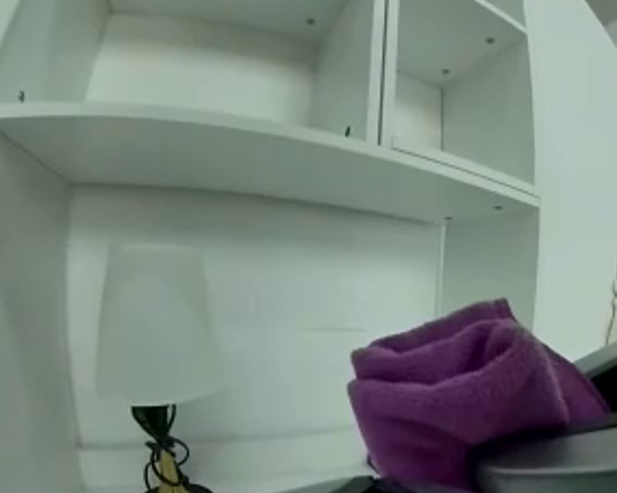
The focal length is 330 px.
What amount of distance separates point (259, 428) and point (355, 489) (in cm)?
52.2

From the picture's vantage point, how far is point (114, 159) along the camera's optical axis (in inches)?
15.78

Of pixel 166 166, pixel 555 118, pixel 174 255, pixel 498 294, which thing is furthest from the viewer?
pixel 555 118

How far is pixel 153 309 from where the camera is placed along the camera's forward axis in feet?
1.126

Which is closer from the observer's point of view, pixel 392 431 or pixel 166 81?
pixel 392 431

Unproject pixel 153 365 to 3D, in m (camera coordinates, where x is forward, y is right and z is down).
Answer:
(0.329, -0.170, 0.121)

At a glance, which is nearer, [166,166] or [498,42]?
[166,166]

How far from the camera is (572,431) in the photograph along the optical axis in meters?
0.065

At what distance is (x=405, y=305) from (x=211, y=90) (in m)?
0.534

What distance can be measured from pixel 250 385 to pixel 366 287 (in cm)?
27.7

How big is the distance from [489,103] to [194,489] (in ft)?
2.706

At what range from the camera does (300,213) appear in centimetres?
59.0

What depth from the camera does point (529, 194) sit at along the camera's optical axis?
0.430 m

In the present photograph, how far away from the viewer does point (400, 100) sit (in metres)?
0.659

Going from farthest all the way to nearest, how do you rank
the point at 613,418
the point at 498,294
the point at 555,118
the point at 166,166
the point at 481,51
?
the point at 555,118, the point at 481,51, the point at 498,294, the point at 166,166, the point at 613,418

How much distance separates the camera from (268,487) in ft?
1.504

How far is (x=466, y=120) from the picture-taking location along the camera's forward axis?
0.604 meters

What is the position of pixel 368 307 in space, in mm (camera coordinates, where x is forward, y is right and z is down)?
(611, 113, 115)

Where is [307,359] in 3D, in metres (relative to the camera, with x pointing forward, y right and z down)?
(0.569, -0.006, 0.202)

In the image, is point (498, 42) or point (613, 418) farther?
point (498, 42)

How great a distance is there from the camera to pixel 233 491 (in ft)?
1.452

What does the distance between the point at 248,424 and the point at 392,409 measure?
52.8cm

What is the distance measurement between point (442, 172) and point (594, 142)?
1.027 metres
